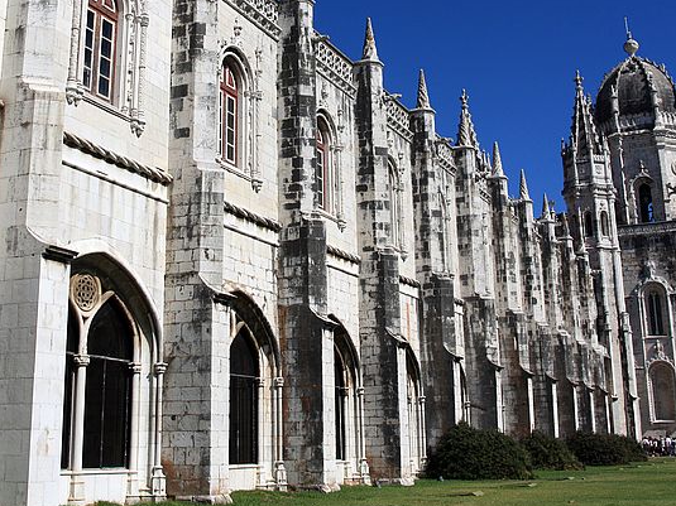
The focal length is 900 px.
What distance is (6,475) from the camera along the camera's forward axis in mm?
12810

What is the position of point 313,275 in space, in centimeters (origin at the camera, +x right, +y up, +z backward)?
(-61, -56, -2247)

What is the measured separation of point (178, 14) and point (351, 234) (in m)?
10.4

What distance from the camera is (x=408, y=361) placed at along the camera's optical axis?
30661mm

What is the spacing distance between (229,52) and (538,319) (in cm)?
2612

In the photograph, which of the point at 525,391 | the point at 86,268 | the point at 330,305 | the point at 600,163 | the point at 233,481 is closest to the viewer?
the point at 86,268

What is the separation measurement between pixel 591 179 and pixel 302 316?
52051mm

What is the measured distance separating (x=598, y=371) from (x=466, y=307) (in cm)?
2303

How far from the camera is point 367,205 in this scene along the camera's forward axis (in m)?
28.0

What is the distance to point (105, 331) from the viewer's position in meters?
16.6

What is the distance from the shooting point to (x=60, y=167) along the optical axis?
547 inches

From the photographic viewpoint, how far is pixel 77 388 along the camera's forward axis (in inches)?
614

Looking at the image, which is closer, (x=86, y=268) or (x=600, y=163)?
(x=86, y=268)

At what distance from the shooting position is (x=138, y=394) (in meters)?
17.2

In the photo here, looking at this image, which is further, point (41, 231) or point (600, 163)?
point (600, 163)

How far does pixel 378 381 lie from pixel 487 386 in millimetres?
9507

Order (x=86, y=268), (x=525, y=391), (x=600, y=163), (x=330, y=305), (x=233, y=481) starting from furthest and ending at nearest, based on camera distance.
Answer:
(x=600, y=163) > (x=525, y=391) > (x=330, y=305) > (x=233, y=481) > (x=86, y=268)

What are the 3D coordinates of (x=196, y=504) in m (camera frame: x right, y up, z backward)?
(-2.59, -4.57, -16.68)

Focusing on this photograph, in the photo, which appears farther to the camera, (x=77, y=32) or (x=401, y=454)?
(x=401, y=454)

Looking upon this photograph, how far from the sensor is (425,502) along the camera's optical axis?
1789 cm

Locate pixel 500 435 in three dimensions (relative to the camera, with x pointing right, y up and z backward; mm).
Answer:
(5232, -5877, -29863)

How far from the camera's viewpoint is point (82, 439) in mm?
15772

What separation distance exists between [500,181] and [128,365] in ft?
93.7
